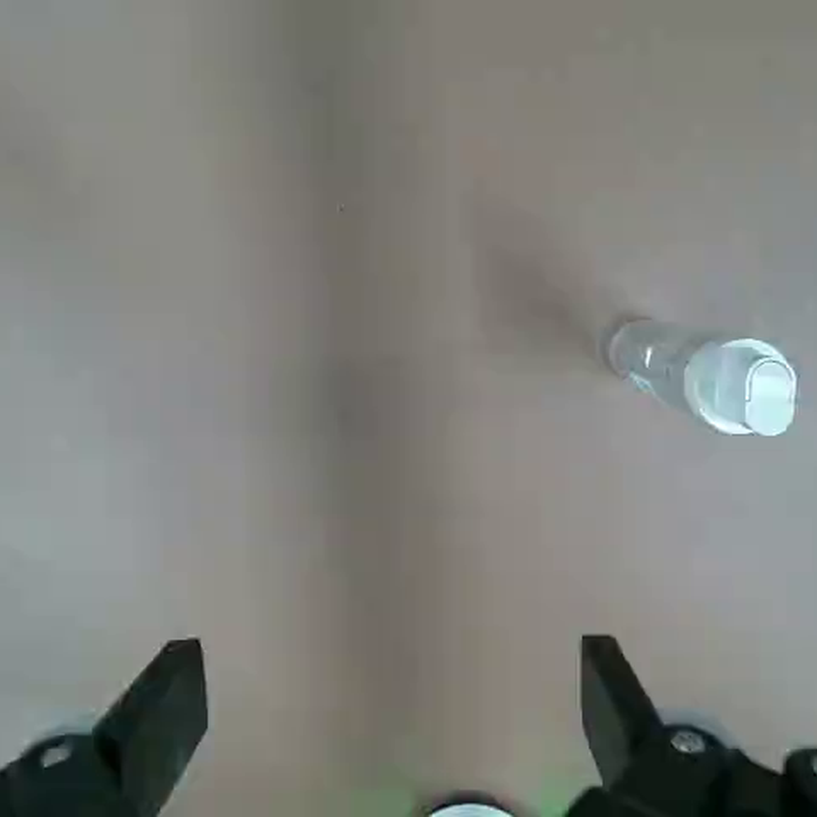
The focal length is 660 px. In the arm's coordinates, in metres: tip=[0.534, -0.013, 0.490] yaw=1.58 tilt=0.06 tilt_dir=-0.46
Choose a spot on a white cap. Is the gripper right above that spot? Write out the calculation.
White cap: pixel (756, 383)
Spot straight below the gripper: (440, 384)
Offset right in the picture ≈ 0.186 m
Offset up in the picture ≈ 0.031 m
Picture right, in the arm's axes = (cos(yaw), sin(yaw)) = (cos(1.58), sin(1.58)) = (-0.009, 1.000)
Picture up, in the arm's axes = (-sin(yaw), cos(yaw)) = (-1.000, -0.009)
Move = offset right * picture right + offset up * picture up = 0.186 * (-0.009, 1.000) + 0.031 * (-1.000, -0.009) = (-0.033, 0.186) m
Target = tip + move = (0.534, -0.013) + (-0.033, 0.186) = (0.501, 0.173) m
Length of the move = sqrt((-0.033)^2 + 0.186^2) = 0.189 m
Lined up (within 0.02 m)? 0.189 >= 0.02, so no
